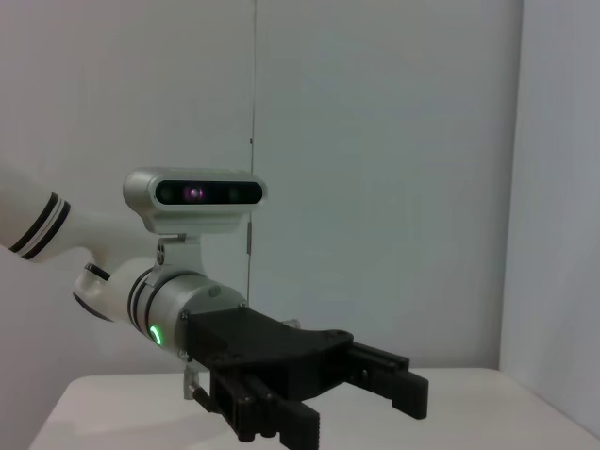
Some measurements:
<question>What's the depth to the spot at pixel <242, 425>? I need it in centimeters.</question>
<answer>21.9 centimeters</answer>
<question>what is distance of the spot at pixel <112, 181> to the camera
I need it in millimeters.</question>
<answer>716 millimeters</answer>
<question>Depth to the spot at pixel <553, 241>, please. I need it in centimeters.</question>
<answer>71.8 centimeters</answer>
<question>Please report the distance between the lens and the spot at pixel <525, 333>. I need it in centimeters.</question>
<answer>77.1 centimeters</answer>
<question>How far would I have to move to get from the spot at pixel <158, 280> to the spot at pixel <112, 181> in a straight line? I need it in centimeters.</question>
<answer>40.8 centimeters</answer>
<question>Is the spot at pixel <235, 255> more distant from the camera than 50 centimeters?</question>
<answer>yes</answer>
